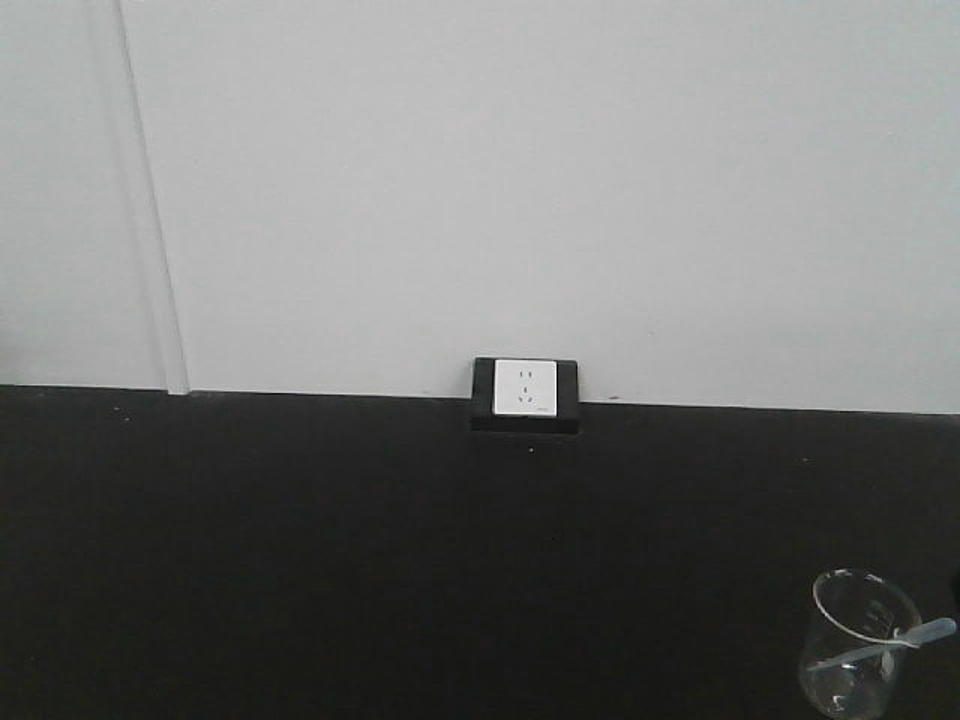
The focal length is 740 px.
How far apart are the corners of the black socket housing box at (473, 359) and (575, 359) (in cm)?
14.5
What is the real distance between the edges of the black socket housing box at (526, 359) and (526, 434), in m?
0.111
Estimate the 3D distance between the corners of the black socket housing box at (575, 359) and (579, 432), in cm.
11.2
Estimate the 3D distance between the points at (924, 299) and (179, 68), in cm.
100.5
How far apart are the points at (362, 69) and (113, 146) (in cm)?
34.6
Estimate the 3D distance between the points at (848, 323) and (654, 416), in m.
0.288
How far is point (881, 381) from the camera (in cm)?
103.4
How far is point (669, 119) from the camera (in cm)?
90.9
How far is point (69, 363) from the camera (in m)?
1.101
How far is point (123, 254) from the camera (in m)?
1.025
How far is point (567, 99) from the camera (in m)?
0.904
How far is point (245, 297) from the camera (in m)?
1.035
